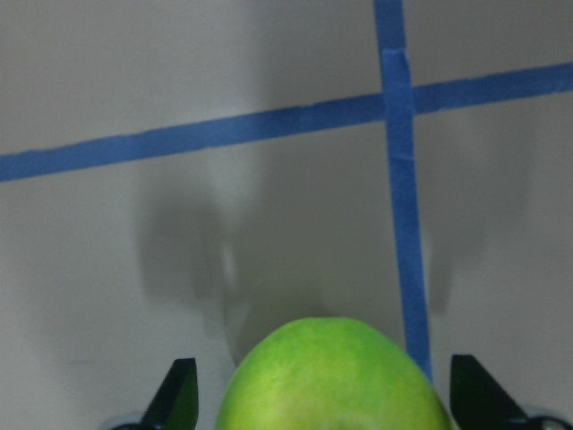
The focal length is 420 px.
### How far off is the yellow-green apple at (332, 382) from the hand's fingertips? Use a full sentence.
Measured at the fingertips, my distance to the yellow-green apple at (332, 382) is 3.3 centimeters.

